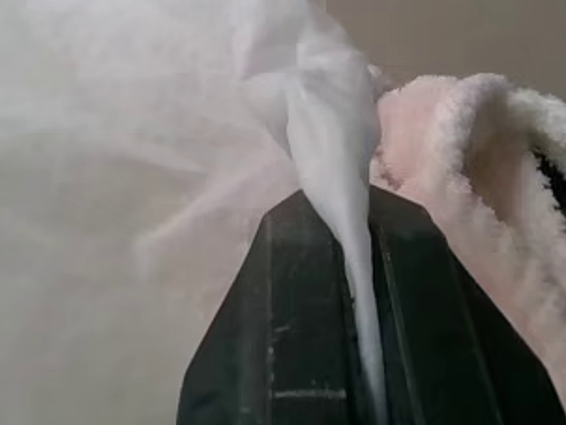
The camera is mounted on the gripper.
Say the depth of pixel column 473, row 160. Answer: Pixel column 473, row 160 sits about 12.0 cm away.
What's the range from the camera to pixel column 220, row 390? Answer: About 6.3 cm.
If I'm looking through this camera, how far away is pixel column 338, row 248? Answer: Maybe 7.5 cm.
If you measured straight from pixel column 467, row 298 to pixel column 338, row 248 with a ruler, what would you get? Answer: About 1.4 cm.
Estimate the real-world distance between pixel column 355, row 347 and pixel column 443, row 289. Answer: Roughly 1.0 cm.
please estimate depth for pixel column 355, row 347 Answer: Pixel column 355, row 347 sits about 6.6 cm away.
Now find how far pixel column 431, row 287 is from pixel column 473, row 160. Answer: Best guess: 5.6 cm.
